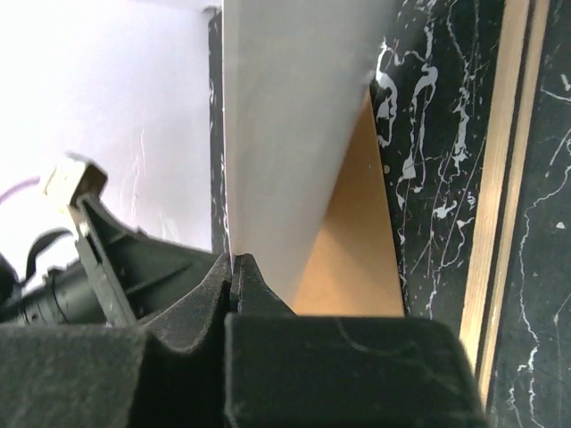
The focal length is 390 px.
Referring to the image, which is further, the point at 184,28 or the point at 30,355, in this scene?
the point at 184,28

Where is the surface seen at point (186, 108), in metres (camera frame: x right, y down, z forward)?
(-0.181, -0.191, 0.689)

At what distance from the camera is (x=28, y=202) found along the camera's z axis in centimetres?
55.8

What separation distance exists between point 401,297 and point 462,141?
0.144 meters

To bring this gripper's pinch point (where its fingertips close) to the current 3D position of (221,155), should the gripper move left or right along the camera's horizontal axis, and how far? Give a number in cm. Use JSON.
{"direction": "left", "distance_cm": 9.0}

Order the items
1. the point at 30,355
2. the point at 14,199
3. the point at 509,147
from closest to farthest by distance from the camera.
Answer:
the point at 30,355 → the point at 509,147 → the point at 14,199

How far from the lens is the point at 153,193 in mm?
665

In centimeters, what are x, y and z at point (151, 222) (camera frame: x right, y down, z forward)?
(-23.8, 1.5, 66.8)

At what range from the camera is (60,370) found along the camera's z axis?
0.029m

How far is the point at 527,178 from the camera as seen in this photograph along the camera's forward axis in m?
0.272

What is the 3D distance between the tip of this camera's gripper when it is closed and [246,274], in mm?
33

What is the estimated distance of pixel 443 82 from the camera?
0.316m

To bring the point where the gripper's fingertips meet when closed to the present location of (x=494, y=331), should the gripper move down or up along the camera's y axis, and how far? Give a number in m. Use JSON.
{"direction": "down", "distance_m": 0.065}

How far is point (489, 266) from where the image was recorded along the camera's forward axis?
277 mm

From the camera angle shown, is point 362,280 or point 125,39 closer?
point 362,280

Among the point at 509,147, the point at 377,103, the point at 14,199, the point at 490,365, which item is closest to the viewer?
the point at 509,147

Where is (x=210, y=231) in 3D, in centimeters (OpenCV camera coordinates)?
(-14.5, 3.3, 72.9)

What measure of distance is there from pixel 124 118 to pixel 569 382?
64.3cm

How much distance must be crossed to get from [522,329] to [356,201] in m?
0.175

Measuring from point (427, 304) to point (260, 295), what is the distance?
0.279 metres

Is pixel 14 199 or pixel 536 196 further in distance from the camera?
pixel 14 199

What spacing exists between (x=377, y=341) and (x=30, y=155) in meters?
0.662

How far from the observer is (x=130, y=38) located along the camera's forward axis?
62.7cm

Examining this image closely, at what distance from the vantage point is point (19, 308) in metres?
0.263

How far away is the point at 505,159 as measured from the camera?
0.862ft

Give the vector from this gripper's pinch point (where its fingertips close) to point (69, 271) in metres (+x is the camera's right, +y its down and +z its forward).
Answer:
(-0.145, 0.025, 0.133)

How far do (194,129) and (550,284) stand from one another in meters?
0.589
